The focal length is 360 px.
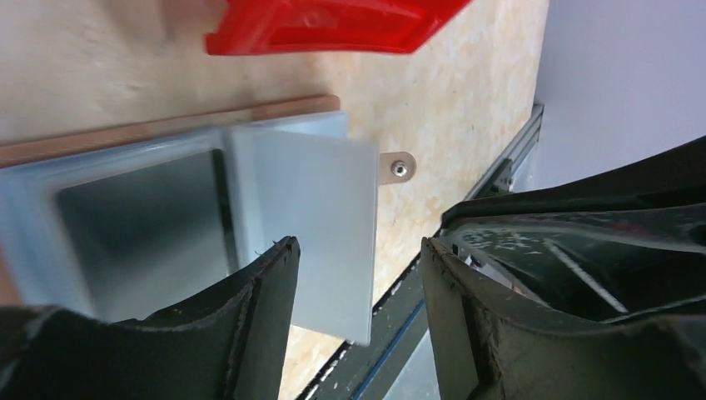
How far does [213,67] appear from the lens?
0.14 metres

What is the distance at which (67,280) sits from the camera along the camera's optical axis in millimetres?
107

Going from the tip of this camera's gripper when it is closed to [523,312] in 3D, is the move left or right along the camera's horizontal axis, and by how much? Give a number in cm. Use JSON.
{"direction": "right", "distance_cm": 3.4}

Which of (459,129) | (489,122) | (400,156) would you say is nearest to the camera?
(400,156)

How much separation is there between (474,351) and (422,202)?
0.26m

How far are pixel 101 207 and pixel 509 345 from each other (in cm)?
11.7

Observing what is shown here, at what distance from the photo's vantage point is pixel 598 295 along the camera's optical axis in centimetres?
14.9

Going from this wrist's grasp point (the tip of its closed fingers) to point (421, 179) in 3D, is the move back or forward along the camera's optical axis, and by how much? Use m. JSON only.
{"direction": "forward", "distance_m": 0.173}

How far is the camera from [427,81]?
285 millimetres

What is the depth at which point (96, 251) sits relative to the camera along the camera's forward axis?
0.363 feet

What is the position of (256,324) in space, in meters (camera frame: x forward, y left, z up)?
(0.089, 0.026, -0.031)

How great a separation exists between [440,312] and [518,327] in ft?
0.18

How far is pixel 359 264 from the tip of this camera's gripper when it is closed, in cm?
2.1

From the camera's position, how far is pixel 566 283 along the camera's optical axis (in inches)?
6.05

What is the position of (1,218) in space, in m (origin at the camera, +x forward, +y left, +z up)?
(0.091, 0.092, -0.005)

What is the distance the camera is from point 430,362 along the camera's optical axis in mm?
470

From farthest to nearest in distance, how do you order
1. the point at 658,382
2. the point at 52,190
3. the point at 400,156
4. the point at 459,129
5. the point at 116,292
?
the point at 459,129 → the point at 400,156 → the point at 116,292 → the point at 52,190 → the point at 658,382

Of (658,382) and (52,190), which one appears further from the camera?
(52,190)

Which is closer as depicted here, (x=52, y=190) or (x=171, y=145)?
(x=52, y=190)

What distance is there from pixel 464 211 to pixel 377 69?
0.12 meters

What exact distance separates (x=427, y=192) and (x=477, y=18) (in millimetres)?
169

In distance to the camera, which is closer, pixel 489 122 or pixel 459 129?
pixel 459 129

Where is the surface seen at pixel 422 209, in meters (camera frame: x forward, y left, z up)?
(0.342, -0.060, -0.009)

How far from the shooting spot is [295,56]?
0.558 feet

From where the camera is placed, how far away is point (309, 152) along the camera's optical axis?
0.15 meters

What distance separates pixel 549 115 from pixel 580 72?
0.303 feet

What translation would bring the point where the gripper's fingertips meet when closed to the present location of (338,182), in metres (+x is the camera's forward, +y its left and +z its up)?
(0.001, 0.009, 0.027)
